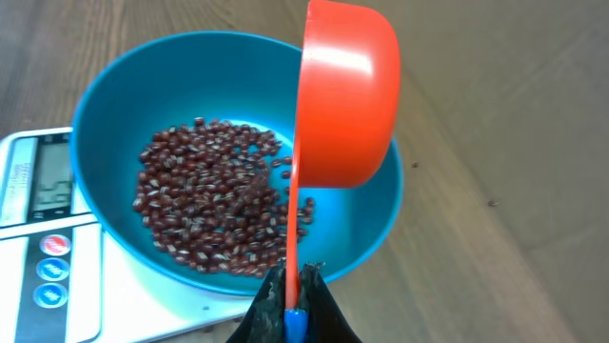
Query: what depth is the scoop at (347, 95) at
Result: That's 8 cm.
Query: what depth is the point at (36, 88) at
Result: That's 25 cm.
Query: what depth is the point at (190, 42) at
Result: That's 19 cm.
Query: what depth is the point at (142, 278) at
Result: That's 18 cm.
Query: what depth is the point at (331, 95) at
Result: That's 8 cm.
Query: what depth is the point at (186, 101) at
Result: That's 21 cm.
